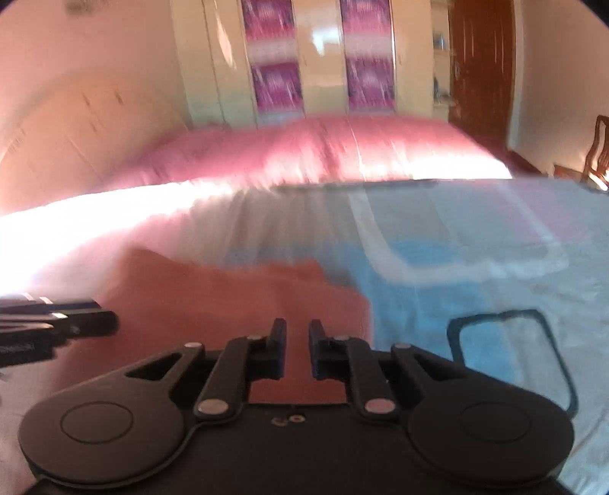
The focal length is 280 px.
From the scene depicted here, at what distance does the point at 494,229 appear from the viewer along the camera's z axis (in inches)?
10.82

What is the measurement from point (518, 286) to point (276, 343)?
24.5 cm

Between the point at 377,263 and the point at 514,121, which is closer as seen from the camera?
the point at 377,263

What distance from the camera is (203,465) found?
0.041m

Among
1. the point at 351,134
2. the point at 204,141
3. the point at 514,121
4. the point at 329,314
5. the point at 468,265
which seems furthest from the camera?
the point at 514,121

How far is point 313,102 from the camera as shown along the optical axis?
208.3cm

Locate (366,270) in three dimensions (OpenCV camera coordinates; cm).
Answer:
(6.0, 0.6, 25.7)

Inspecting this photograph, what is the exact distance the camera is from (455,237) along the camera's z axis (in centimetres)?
27.4

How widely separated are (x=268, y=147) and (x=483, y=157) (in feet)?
3.359

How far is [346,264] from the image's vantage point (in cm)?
26.8

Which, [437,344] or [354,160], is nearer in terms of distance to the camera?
[437,344]

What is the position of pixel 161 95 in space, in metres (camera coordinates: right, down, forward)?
(-1.047, -1.265, 1.647)

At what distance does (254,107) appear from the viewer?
2128mm

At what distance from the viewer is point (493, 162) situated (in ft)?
3.086

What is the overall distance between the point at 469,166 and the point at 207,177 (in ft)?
3.608

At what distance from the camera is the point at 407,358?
0.078 meters

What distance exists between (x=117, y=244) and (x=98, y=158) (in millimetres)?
1247

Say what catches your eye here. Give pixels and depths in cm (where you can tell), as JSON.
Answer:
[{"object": "garment", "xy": [236, 301], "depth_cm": 18.6}, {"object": "wooden door", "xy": [480, 69], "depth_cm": 196.4}, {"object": "chair", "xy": [598, 152]}, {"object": "blue cloth", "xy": [419, 312], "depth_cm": 21.5}, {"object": "wardrobe", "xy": [312, 57], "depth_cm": 182.0}]
